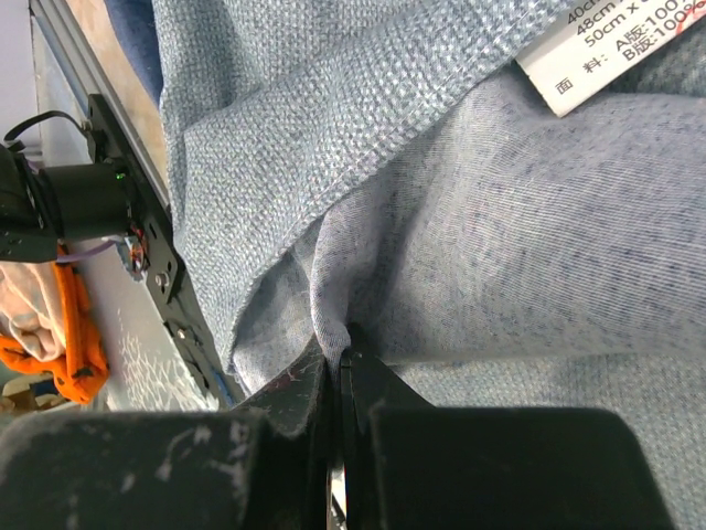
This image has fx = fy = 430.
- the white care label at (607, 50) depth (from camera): 3 inches
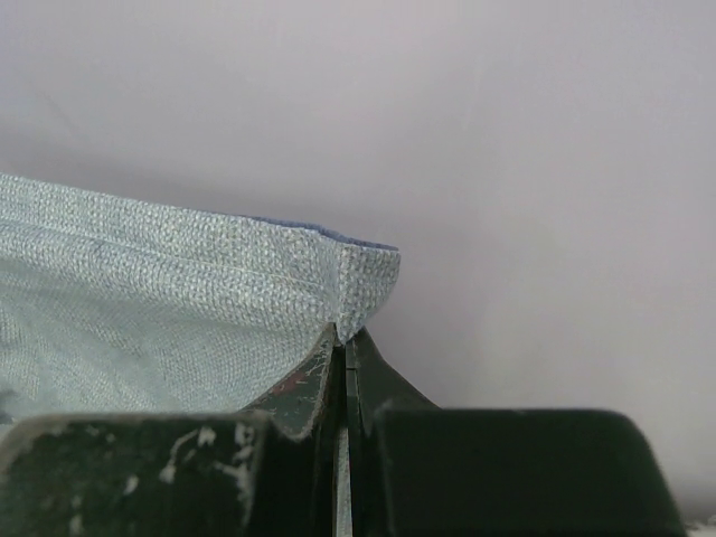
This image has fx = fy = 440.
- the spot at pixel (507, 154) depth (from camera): 10 inches
